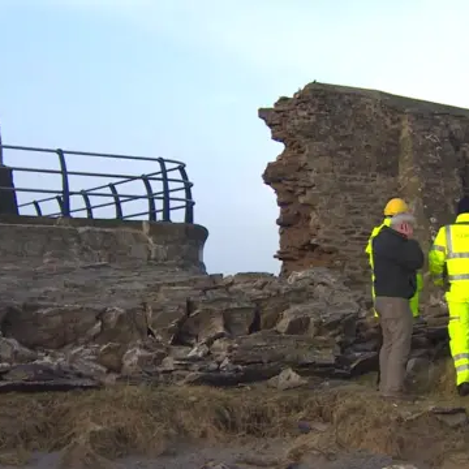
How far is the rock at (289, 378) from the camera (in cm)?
700.4
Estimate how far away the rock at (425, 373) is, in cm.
737.9
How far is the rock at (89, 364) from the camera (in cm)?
697.3
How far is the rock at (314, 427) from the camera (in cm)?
600.0
